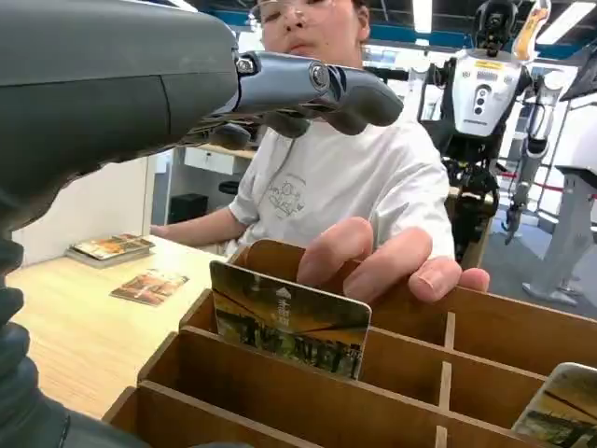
Could you estimate how far the point at (x=497, y=35) is from the camera? I need it in m. No need to be exact.
around 1.8 meters
Could you estimate how far the point at (x=544, y=141) is from the camera? I need it in m. No need to be exact.
around 1.7 meters
Could you estimate how far the point at (x=549, y=106) is from the camera? I need it in m. No need to be exact.
around 1.7 meters
Could you estimate how far the point at (x=502, y=29) is from the camera? I need it in m. No need to be exact.
around 1.8 meters
Could you estimate how far the point at (x=538, y=82) is from the camera? I need it in m. No need to be exact.
around 1.7 meters
